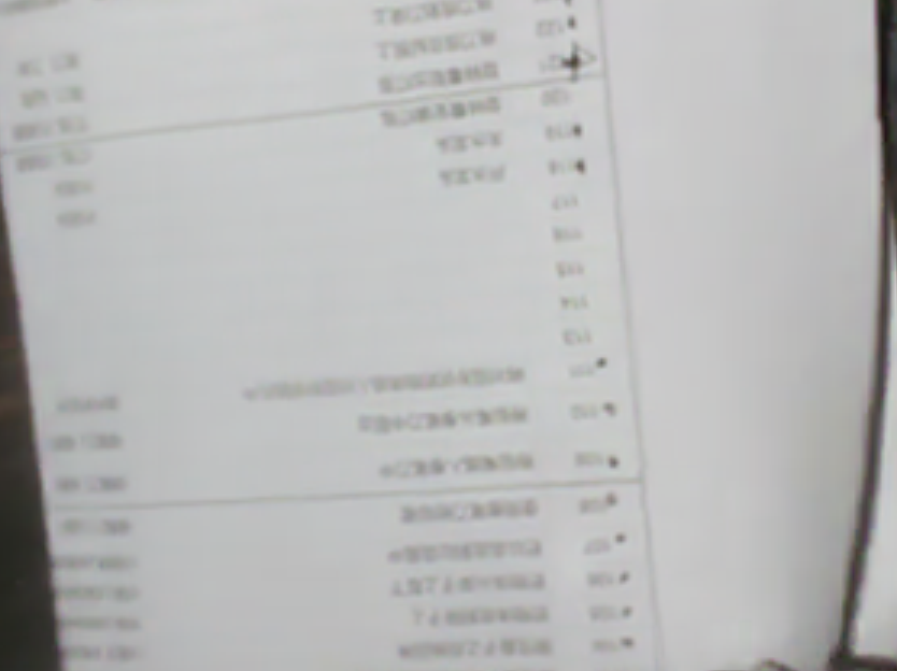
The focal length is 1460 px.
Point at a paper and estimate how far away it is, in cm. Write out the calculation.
Pixel: (430, 46)
Endpoints: (31, 373), (879, 263)
Size in pixels = √((879 - 31)² + (373 - 263)²) = 855 px
Real size ≈ 14.2 cm
Depth = focal length × real size / size in pixels = 1460 × 14.2 / 855 = 24.2 cm
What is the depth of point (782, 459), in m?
0.221
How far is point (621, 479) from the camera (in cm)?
22.7
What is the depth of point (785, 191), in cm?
21.6
